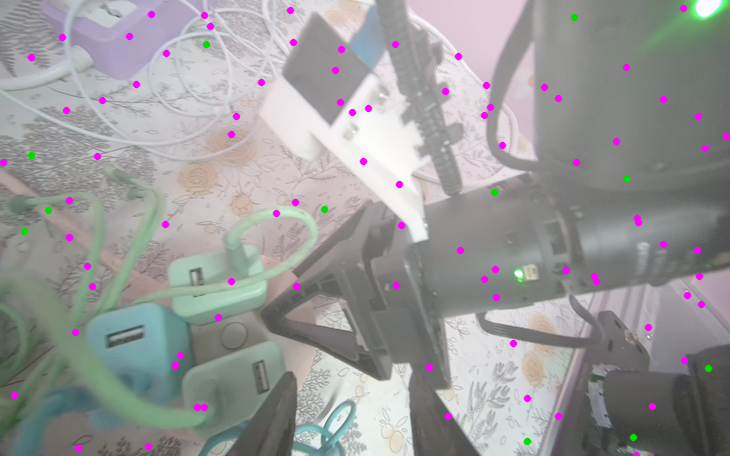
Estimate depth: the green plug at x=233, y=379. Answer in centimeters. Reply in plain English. Maybe 11 centimeters.
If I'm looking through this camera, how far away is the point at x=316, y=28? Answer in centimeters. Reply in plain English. About 9 centimeters.
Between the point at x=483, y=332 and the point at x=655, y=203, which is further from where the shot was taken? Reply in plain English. The point at x=483, y=332 is further away.
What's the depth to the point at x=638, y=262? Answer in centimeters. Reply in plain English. 9 centimeters from the camera.
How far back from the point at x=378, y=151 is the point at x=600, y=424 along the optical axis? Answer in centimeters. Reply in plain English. by 13 centimeters
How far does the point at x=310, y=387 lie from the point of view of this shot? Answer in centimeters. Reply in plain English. 18 centimeters or so.
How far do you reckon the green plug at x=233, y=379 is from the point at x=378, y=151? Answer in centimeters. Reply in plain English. The distance is about 11 centimeters.
